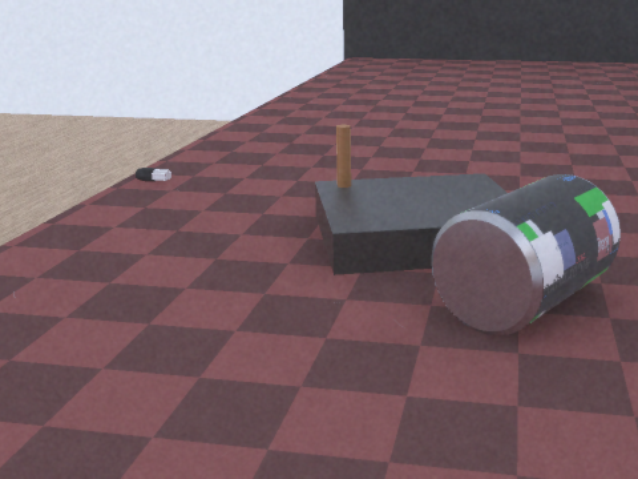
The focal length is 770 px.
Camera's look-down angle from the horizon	20 degrees
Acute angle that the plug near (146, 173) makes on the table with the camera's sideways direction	20 degrees
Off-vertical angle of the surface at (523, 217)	66 degrees
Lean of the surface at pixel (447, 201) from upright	90 degrees
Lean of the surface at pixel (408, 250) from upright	0 degrees
